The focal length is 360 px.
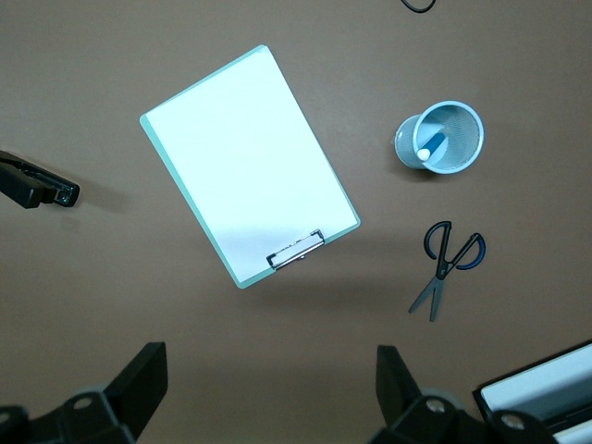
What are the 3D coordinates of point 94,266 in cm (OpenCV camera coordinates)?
(-32.9, 7.0, 57.5)

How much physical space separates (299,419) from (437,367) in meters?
0.250

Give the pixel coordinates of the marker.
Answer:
(430, 149)

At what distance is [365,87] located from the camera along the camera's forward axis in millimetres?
531

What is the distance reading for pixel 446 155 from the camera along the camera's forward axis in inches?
20.40

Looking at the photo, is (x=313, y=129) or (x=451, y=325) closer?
(x=313, y=129)

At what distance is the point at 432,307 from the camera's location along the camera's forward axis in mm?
574

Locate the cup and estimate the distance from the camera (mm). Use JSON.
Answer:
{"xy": [460, 160], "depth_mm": 472}

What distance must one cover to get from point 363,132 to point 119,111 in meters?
0.372

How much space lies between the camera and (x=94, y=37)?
0.527m

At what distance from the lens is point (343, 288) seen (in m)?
0.574

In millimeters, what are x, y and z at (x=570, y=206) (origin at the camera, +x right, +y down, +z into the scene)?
(423, -26, 551)

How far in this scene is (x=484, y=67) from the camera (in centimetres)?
52.4

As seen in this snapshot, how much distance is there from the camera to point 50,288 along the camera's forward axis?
0.581m

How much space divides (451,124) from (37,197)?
1.890ft

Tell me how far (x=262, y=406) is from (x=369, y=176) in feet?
1.389

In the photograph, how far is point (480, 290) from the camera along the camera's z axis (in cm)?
57.1

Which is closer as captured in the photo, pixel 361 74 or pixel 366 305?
pixel 361 74

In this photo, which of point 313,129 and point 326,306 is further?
point 326,306
